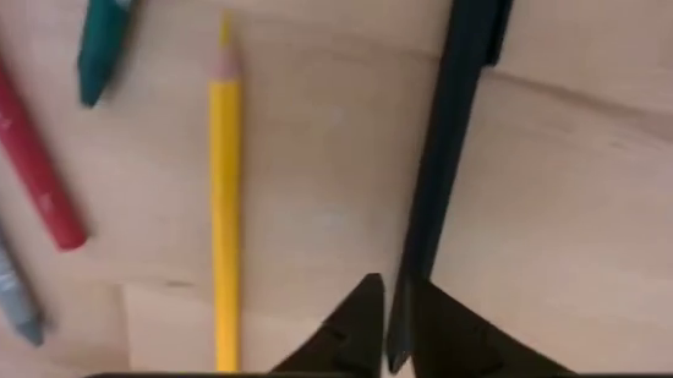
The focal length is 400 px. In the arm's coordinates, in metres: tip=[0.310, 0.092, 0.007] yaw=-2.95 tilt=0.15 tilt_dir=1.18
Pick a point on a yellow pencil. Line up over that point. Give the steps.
Yellow pencil: at (224, 208)
Going straight down, the gripper lands at: (398, 260)
Offset right in the image ≈ -0.051 m
Offset up in the image ≈ 0.018 m
Image right, in the arm's axes = (cos(yaw), sin(yaw)) = (cos(-2.95), sin(-2.95)) = (-0.982, -0.190)
Image up, in the arm's axes = (-sin(yaw), cos(yaw)) = (0.190, -0.982)
Move = offset right × image right + offset up × image up = -0.051 × (-0.982, -0.190) + 0.018 × (0.190, -0.982) = (0.054, -0.008) m
New position = tip + move = (0.310, 0.092) + (0.054, -0.008) = (0.364, 0.084) m
Distance to move = √(0.054² + (-0.008)²) = 0.055 m
Lined up before moving (within 0.02 m)? 0.055 ≥ 0.02, so no
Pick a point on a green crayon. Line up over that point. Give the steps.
Green crayon: at (98, 44)
Going straight down, the gripper lands at: (398, 260)
Offset right in the image ≈ -0.074 m
Offset up in the image ≈ 0.061 m
Image right, in the arm's axes = (cos(yaw), sin(yaw)) = (cos(-2.95), sin(-2.95)) = (-0.982, -0.190)
Image up, in the arm's axes = (-sin(yaw), cos(yaw)) = (0.190, -0.982)
Move = offset right × image right + offset up × image up = -0.074 × (-0.982, -0.190) + 0.061 × (0.190, -0.982) = (0.084, -0.046) m
New position = tip + move = (0.310, 0.092) + (0.084, -0.046) = (0.394, 0.046) m
Distance to move = √(0.084² + (-0.046)²) = 0.096 m
Lined up before moving (within 0.02 m)? 0.096 ≥ 0.02, so no
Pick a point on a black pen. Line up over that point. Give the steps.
Black pen: at (443, 148)
Going straight down, the gripper lands at: (398, 260)
Offset right in the image ≈ 0.010 m
Offset up in the image ≈ 0.036 m
Image right, in the arm's axes = (cos(yaw), sin(yaw)) = (cos(-2.95), sin(-2.95)) = (-0.982, -0.190)
Image up, in the arm's axes = (-sin(yaw), cos(yaw)) = (0.190, -0.982)
Move = offset right × image right + offset up × image up = 0.010 × (-0.982, -0.190) + 0.036 × (0.190, -0.982) = (-0.003, -0.037) m
New position = tip + move = (0.310, 0.092) + (-0.003, -0.037) = (0.307, 0.055) m
Distance to move = √((-0.003)² + (-0.037)²) = 0.037 m
Lined up before moving (within 0.02 m)? 0.037 ≥ 0.02, so no
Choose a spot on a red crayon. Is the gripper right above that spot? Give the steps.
Red crayon: at (23, 138)
Going straight down, the gripper lands at: (398, 260)
Offset right in the image ≈ -0.104 m
Offset up in the image ≈ 0.037 m
Image right, in the arm's axes = (cos(yaw), sin(yaw)) = (cos(-2.95), sin(-2.95)) = (-0.982, -0.190)
Image up, in the arm's axes = (-sin(yaw), cos(yaw)) = (0.190, -0.982)
Move = offset right × image right + offset up × image up = -0.104 × (-0.982, -0.190) + 0.037 × (0.190, -0.982) = (0.109, -0.017) m
New position = tip + move = (0.310, 0.092) + (0.109, -0.017) = (0.419, 0.075) m
Distance to move = √(0.109² + (-0.017)²) = 0.110 m
Lined up (within 0.02 m)? 0.110 ≥ 0.02, so no
